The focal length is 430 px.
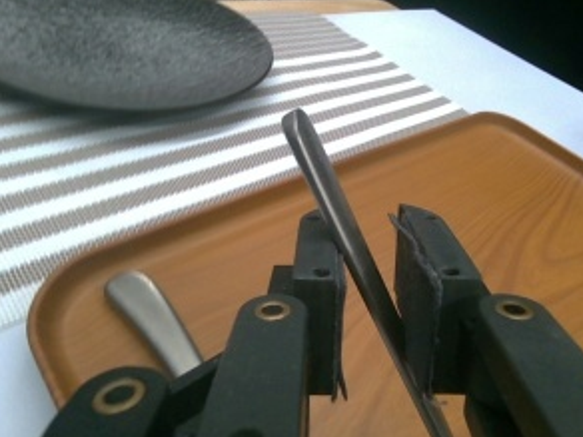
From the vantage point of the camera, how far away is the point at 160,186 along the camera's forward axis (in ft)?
0.773

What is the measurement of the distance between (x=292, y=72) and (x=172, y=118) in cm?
12.7

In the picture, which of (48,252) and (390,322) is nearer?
(390,322)

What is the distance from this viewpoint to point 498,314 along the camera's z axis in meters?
0.066

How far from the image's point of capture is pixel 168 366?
0.523 ft

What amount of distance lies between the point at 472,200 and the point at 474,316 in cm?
22.9

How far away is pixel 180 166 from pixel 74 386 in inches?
5.19

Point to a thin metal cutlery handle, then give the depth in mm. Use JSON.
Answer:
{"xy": [324, 192], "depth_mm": 87}

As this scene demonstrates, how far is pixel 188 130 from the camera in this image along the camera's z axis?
0.277m

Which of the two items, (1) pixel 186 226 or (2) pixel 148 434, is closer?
(2) pixel 148 434

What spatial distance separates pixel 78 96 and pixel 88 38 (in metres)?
0.098

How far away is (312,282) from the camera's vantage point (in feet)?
0.252

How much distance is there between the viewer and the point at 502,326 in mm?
64

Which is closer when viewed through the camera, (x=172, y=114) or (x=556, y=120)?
(x=172, y=114)

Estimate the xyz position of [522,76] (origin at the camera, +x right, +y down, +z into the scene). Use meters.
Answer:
(0.273, -0.168, 0.490)

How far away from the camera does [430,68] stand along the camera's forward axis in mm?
442

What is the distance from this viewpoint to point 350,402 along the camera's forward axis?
0.540ft

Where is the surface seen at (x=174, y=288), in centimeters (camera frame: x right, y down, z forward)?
(-4.9, 3.0, 18.9)
